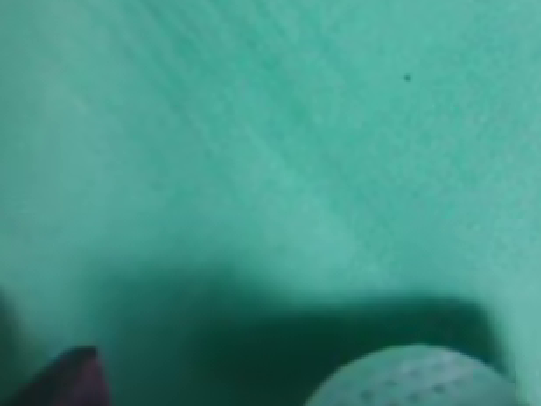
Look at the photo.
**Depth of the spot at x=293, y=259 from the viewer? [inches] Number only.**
6.4

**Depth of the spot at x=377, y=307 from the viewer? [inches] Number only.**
6.3

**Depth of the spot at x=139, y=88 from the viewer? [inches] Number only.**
6.6

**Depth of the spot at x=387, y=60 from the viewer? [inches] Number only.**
6.2

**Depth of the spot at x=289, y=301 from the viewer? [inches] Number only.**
6.4

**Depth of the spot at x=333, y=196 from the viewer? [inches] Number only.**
6.3

